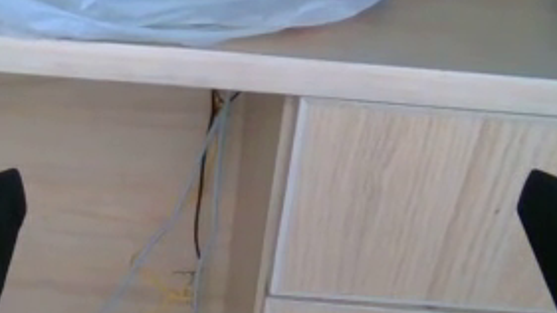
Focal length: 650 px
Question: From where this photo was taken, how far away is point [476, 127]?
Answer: 31.4 cm

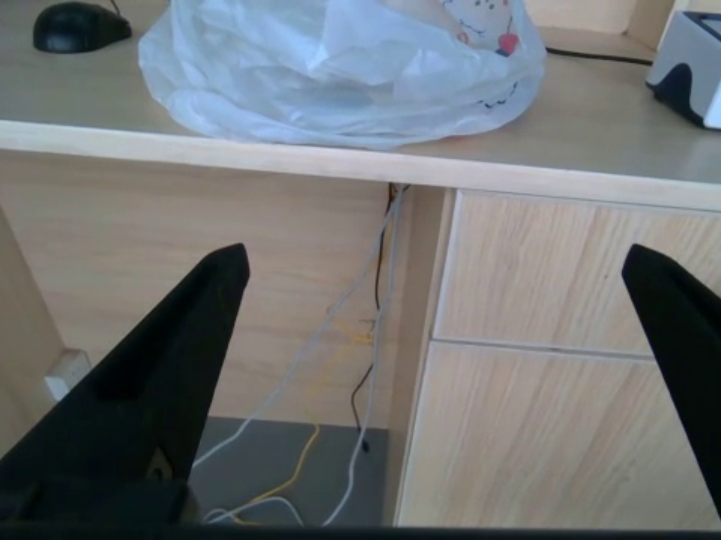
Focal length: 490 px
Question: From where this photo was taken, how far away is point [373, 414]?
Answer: 109.7 cm

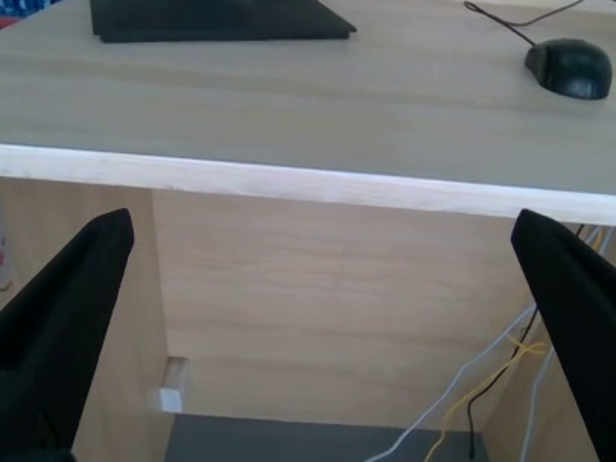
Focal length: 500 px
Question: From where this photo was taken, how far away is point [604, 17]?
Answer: 57.3 cm

